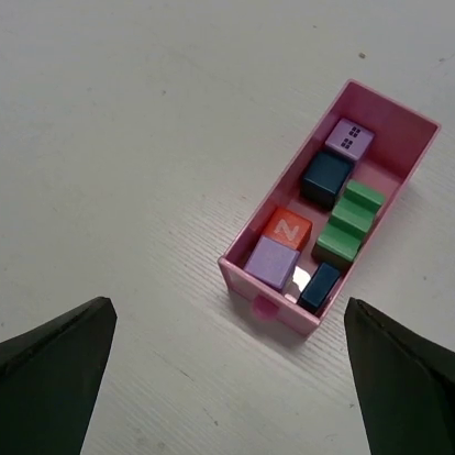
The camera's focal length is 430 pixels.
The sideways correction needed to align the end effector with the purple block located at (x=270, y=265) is 2.1cm to the right.
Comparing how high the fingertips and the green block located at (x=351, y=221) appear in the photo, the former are lower.
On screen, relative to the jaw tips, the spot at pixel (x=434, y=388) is lower.
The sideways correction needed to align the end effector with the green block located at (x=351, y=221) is 8.1cm to the right.
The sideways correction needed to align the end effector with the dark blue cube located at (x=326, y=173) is 6.6cm to the right.
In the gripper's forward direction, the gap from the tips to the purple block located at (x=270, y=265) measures 10.2cm.
